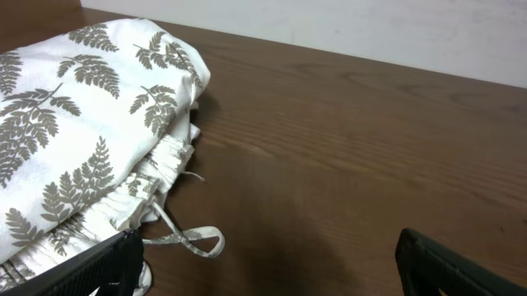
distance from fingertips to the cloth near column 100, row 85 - 9.1 inches
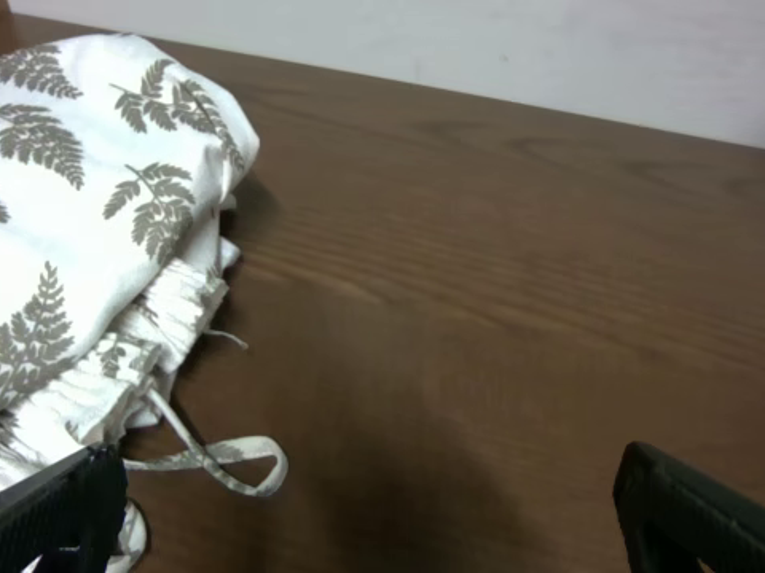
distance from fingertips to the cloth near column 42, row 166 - 9.0 inches
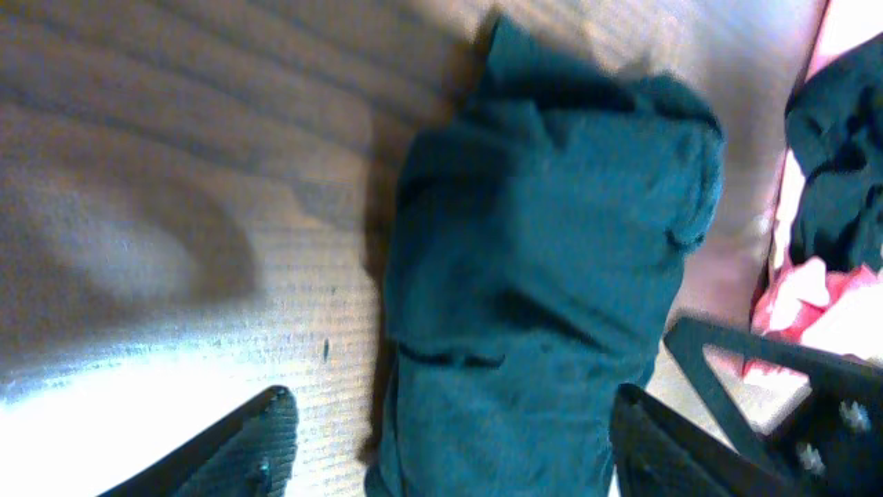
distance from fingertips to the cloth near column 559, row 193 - 3.0 inches
